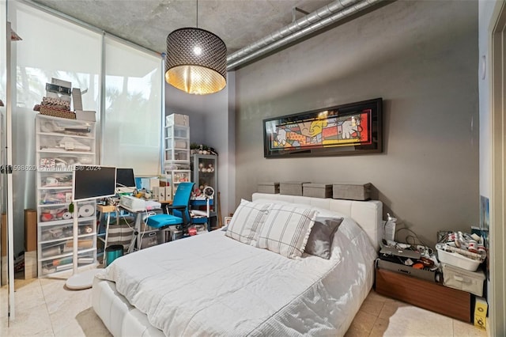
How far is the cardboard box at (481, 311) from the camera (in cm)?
167.8
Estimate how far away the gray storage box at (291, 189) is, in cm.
298.8
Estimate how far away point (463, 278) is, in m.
1.736
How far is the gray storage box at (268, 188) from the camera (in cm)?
325.5
